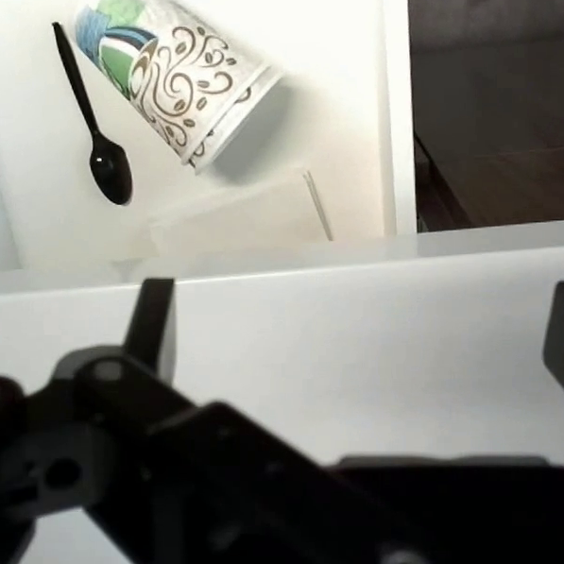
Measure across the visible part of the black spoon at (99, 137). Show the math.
Actual size ≈ 12.7 cm
Edges: (67, 39), (122, 205)
Apparent size = √((122 − 67)² + (205 − 39)²) = 175 px
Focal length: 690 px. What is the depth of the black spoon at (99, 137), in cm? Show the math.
Distance = focal length × actual size / apparent size = 690 × 12.7 / 175 = 50.1 cm
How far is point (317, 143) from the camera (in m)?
0.505
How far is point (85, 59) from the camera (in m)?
0.499
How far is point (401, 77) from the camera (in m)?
0.405
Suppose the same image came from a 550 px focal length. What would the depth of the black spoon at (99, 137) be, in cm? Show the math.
Distance = focal length × actual size / apparent size = 550 × 12.7 / 175 = 39.9 cm
